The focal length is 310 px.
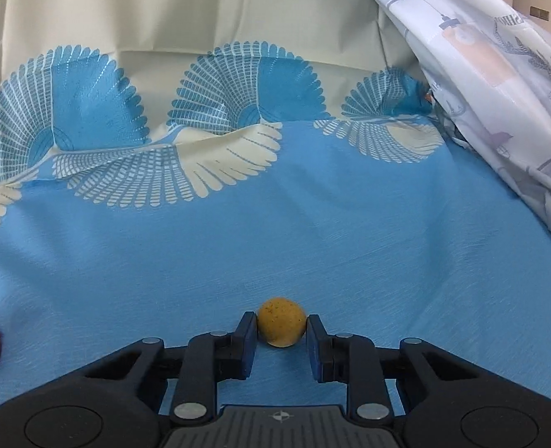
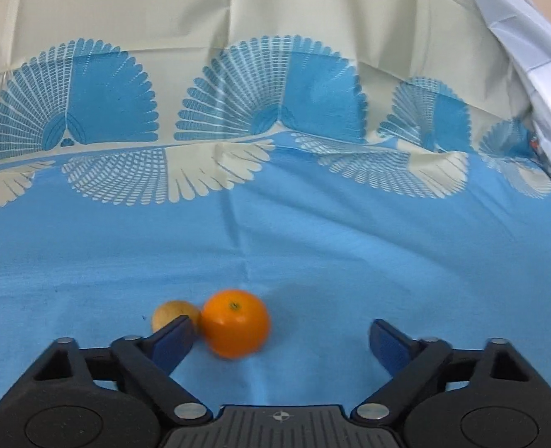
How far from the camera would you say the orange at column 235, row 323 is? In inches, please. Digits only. 5.7
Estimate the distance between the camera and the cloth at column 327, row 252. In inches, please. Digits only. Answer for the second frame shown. 8.8
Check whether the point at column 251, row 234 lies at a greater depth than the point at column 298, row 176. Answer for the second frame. no
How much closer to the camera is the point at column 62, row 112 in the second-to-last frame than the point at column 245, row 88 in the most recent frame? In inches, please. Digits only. 3.5
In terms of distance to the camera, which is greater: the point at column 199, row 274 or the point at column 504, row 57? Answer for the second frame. point at column 504, row 57
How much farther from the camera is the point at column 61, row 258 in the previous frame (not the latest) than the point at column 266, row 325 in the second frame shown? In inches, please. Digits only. 1.4
